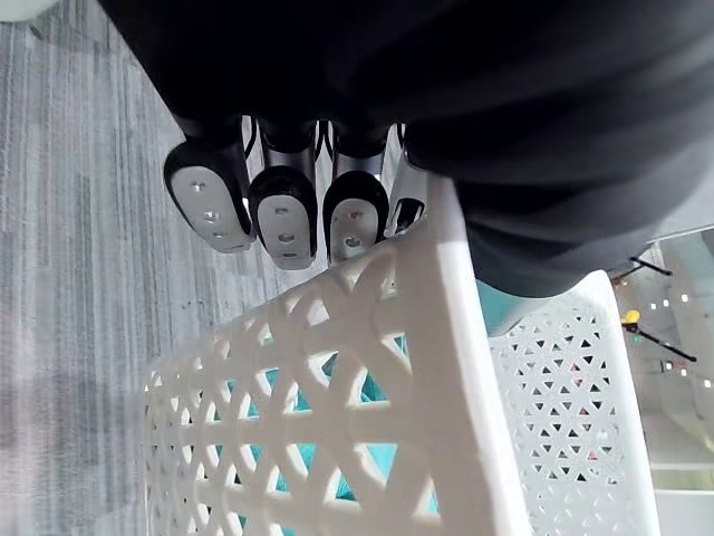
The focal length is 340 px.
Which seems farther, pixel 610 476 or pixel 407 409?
pixel 610 476

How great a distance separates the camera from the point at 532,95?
0.050 meters

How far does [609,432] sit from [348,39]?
24.1cm

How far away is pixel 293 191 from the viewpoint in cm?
8.9

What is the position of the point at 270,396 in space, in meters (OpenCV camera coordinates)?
(-0.030, 0.037, 0.106)

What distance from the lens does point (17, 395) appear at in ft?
1.461

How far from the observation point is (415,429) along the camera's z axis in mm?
65

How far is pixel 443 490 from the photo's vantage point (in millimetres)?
60

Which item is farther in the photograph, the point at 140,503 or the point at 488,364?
the point at 140,503

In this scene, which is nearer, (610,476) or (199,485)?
(199,485)

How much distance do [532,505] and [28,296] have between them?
0.659 metres

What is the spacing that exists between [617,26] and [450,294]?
0.043 m

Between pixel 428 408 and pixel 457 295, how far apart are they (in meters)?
0.022

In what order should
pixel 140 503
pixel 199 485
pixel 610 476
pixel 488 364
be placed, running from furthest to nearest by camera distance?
pixel 140 503 > pixel 610 476 > pixel 199 485 > pixel 488 364

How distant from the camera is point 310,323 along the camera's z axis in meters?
0.096

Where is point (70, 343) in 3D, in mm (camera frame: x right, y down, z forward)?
(-445, 98, 507)

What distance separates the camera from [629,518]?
0.618 feet

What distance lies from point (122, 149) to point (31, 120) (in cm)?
13.1

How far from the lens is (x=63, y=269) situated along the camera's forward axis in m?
0.521

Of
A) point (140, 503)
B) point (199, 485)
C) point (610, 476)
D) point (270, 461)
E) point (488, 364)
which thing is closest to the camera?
point (488, 364)

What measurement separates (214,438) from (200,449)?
0.052 feet

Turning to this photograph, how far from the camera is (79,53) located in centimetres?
61.3

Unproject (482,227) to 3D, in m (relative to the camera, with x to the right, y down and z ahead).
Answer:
(0.024, -0.011, 0.068)
